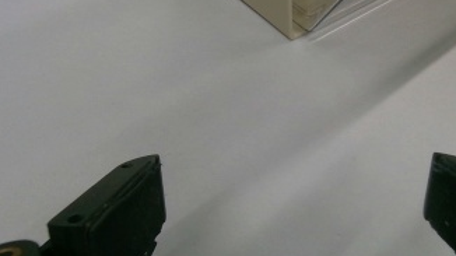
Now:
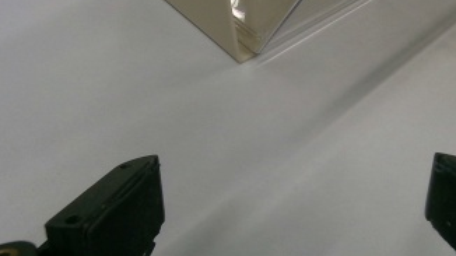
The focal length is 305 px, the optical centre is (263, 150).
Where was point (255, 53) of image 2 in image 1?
[307, 31]
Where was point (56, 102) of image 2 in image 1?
[114, 68]
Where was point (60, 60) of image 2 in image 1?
[116, 29]
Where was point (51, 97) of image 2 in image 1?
[109, 62]
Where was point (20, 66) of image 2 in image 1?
[77, 33]
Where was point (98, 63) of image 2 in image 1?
[153, 33]
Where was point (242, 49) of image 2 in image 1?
[295, 26]
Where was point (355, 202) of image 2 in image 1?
[411, 174]
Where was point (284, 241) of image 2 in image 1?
[343, 207]
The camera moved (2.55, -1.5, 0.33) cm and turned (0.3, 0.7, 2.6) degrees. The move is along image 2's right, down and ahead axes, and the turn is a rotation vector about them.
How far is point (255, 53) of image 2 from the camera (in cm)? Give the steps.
In image 1: (307, 31)
Lens distortion: small
Corrected for the turn = (307, 31) rotated by (-0.3, -0.7, -2.6) degrees = (298, 31)
Parallax in x = 298 - 255 = 43 px
Pixels from centre = 298 - 263 = 35 px
Depth = (focal length * move right - pixels from centre * move ahead) / parallax = (305 * 2.55 - 35 * 0.33) / 43 = (777.75 - 11.55) / 43 = 766.2 / 43 = 17.8 cm
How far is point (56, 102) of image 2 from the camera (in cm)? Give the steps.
In image 1: (114, 68)
Lens distortion: small
Corrected for the turn = (114, 68) rotated by (-0.3, -0.7, -2.6) degrees = (106, 76)
Parallax in x = 106 - 56 = 50 px
Pixels from centre = 106 - 263 = -157 px
Depth = (focal length * move right - pixels from centre * move ahead) / parallax = (305 * 2.55 - (-157) * 0.33) / 50 = (777.75 - (-51.81)) / 50 = 829.56 / 50 = 16.6 cm
